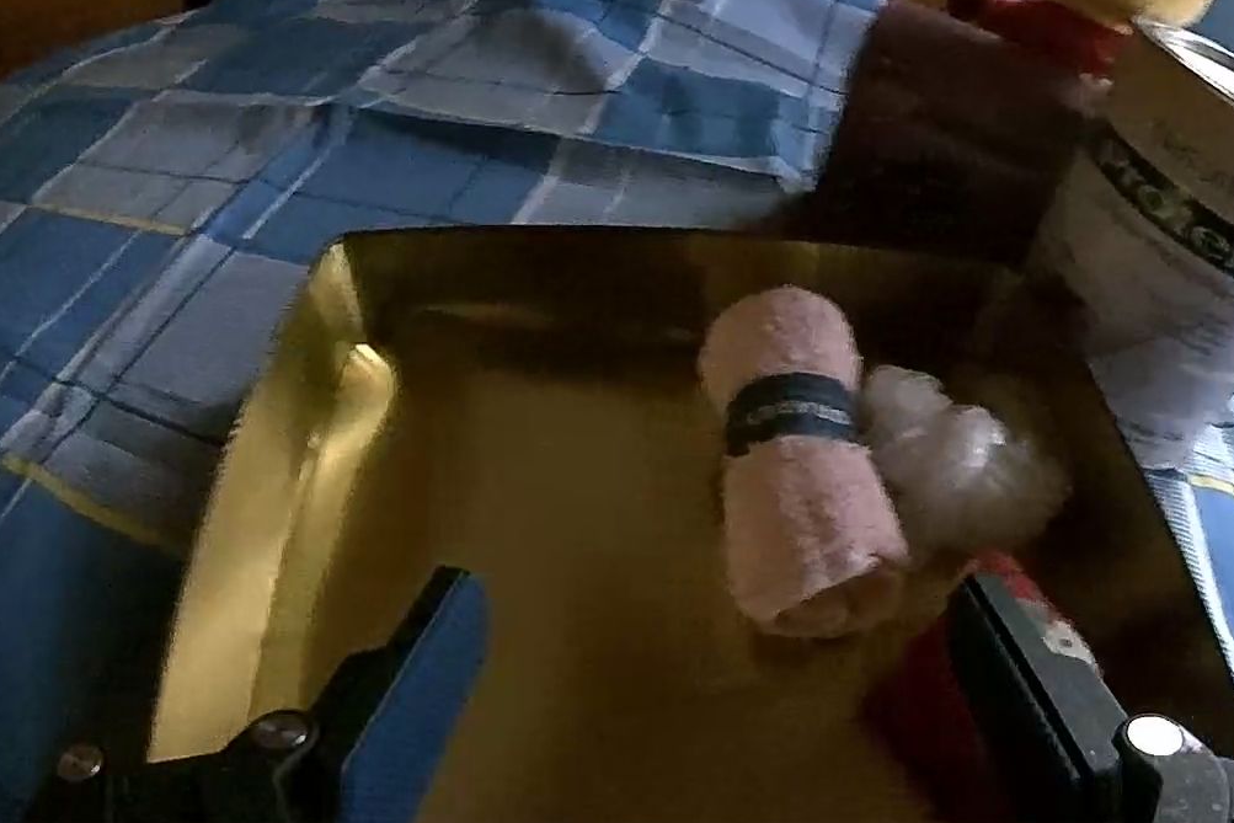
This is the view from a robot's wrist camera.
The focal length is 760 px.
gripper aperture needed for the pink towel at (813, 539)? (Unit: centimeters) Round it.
4 cm.
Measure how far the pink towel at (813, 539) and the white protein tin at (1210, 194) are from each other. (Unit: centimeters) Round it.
18 cm.
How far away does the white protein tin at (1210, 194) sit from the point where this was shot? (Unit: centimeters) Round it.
22 cm.
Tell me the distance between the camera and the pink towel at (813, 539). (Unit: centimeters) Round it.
20 cm.
